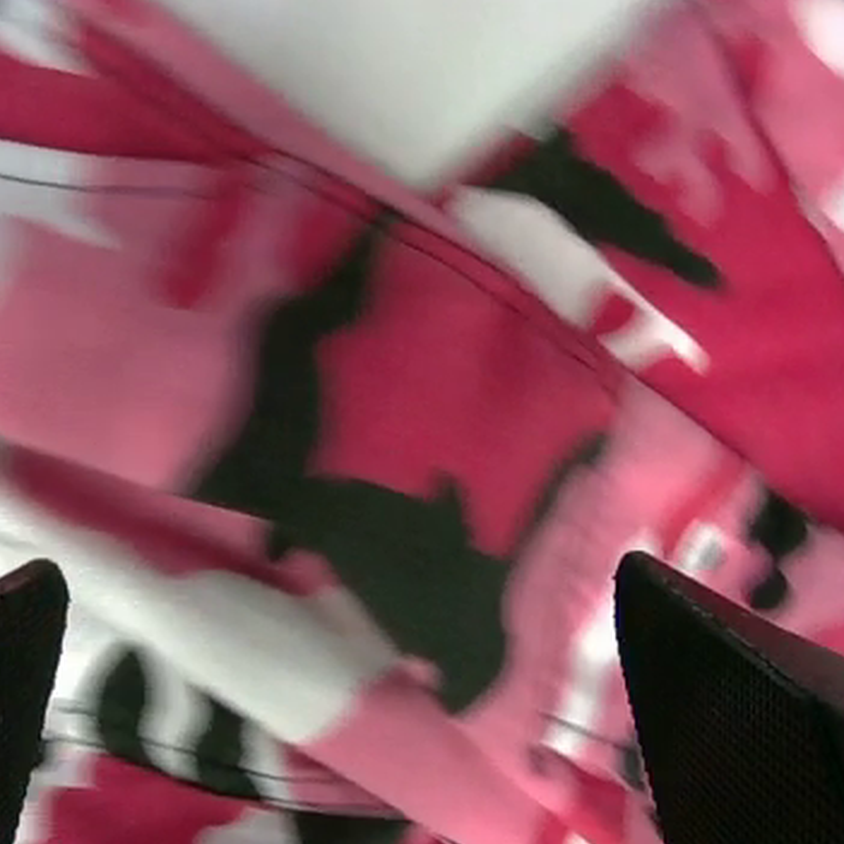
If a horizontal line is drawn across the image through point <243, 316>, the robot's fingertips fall below it.
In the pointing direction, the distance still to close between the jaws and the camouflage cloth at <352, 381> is 2.7 inches.
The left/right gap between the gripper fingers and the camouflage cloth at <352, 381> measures 0.2 inches to the right.
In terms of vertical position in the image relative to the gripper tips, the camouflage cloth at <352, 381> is further up.
